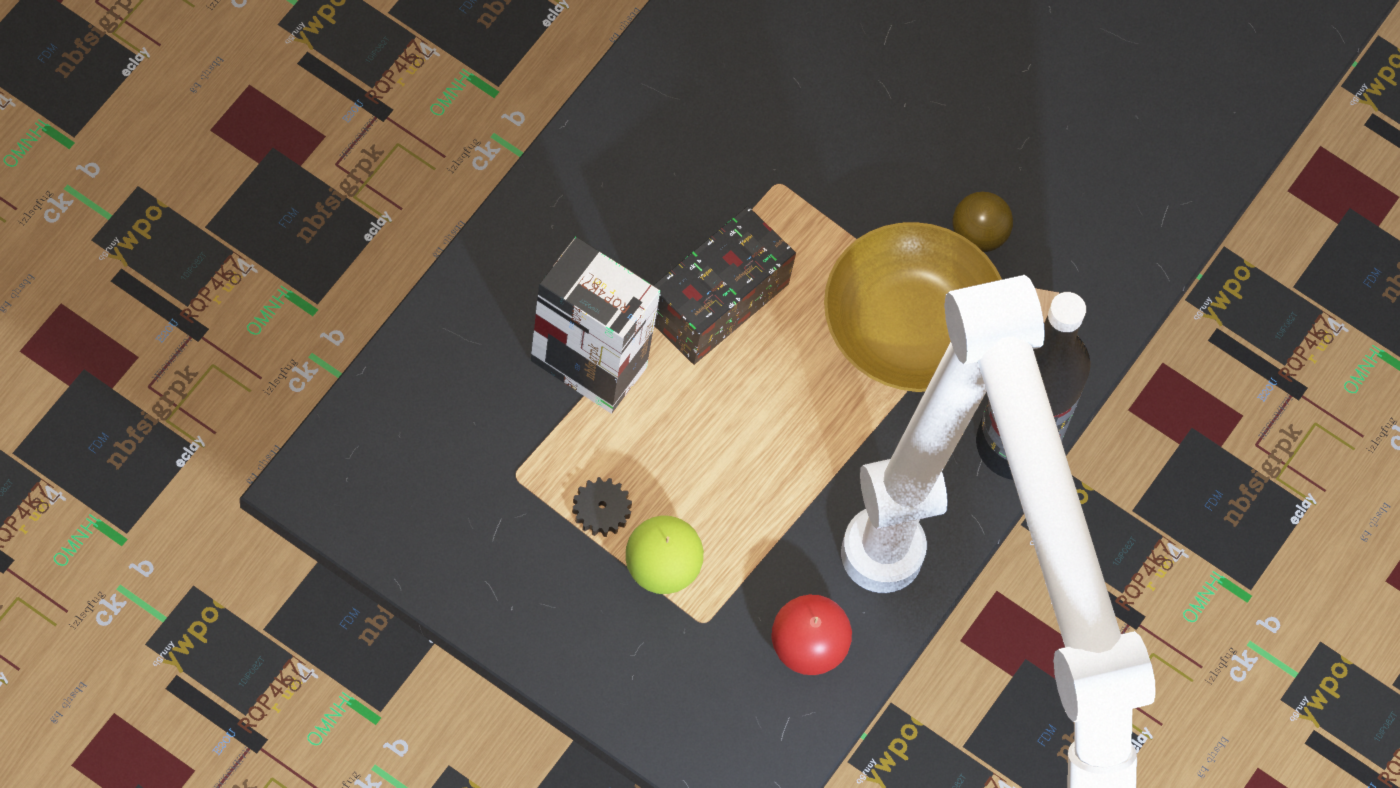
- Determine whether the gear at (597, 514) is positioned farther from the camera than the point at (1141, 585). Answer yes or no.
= no
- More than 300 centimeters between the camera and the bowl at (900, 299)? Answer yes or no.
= yes
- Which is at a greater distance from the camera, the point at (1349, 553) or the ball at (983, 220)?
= point at (1349, 553)
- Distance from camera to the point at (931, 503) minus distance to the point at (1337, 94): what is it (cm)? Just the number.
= -111
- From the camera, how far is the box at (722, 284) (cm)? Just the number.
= 392
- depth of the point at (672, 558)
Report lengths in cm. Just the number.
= 382
